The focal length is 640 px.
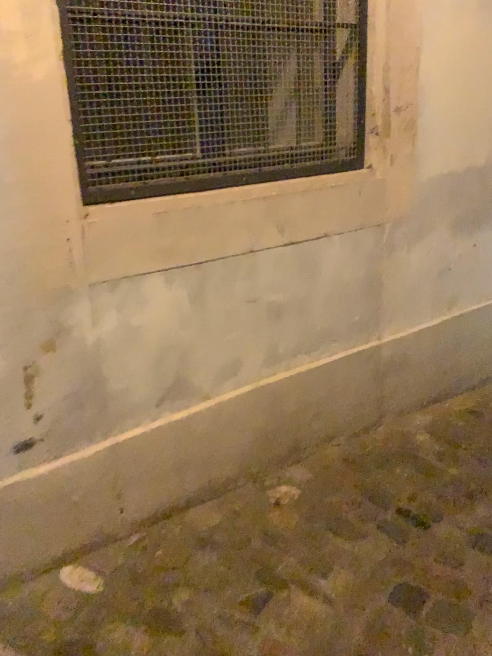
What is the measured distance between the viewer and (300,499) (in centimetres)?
202

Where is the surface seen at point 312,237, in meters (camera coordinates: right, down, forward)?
(0.21, -0.29, 2.01)

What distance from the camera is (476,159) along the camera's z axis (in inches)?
96.6

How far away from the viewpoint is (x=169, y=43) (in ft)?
5.42

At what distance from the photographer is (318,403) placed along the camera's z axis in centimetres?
220

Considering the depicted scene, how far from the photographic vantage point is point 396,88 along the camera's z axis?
2.12 meters

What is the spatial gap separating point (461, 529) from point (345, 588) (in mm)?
449

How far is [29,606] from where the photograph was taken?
62.6 inches

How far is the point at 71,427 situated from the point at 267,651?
0.72 meters

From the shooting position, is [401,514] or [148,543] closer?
[148,543]

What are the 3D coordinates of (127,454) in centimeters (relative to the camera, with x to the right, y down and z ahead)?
(-33, 35, 176)

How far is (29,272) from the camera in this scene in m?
1.48

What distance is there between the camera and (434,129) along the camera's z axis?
227 centimetres

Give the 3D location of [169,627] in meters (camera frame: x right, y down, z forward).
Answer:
(-0.18, 0.72, 1.55)

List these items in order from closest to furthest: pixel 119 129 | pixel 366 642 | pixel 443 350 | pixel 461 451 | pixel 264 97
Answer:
pixel 366 642 < pixel 119 129 < pixel 264 97 < pixel 461 451 < pixel 443 350

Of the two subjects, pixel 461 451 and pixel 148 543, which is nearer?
pixel 148 543

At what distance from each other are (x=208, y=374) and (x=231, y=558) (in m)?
0.52

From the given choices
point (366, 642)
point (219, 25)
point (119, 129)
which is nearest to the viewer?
point (366, 642)

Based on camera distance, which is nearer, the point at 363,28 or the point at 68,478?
the point at 68,478

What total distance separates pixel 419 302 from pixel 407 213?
372 mm

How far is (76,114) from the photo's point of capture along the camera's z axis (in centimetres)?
155

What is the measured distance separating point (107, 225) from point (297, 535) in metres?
1.03

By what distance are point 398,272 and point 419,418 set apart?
63cm
